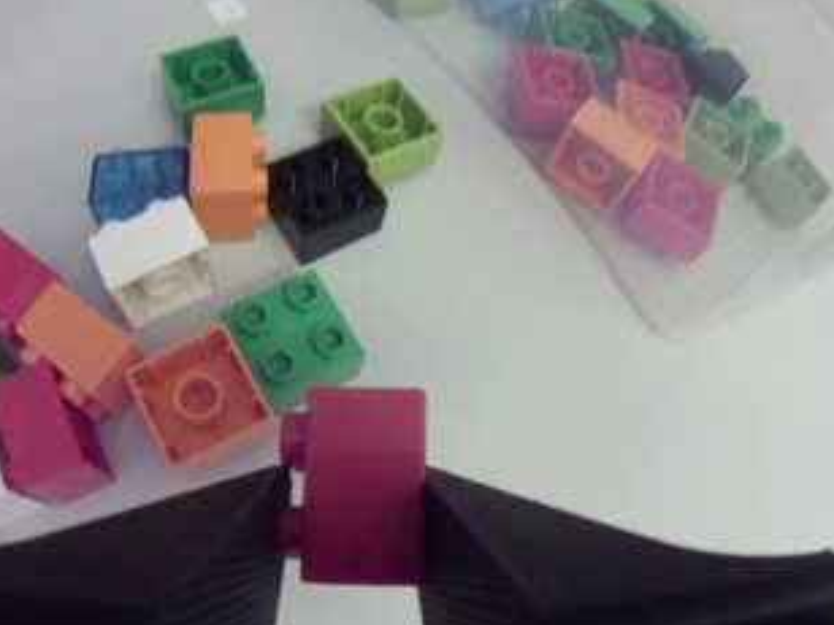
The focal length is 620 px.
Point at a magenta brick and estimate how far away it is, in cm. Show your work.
Location: (358, 485)
Edge pixels: (353, 388), (353, 583)
Span in pixels = 583 - 388 = 195 px
Actual span ~ 3.0 cm
Distance = focal length * actual span / span in pixels = 620 * 3.0 / 195 = 9.5 cm
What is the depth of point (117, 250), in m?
0.17
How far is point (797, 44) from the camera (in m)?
0.12
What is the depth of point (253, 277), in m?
0.20
